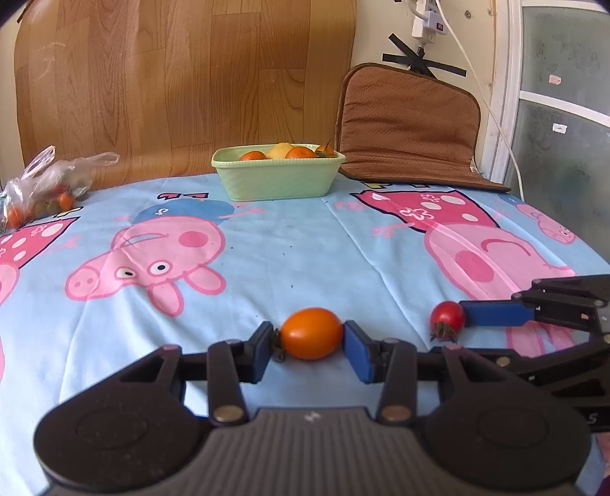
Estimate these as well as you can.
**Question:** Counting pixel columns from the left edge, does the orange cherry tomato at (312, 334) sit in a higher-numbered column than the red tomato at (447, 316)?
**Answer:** no

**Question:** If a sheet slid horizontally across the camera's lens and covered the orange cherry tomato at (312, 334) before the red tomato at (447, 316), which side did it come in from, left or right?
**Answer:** left

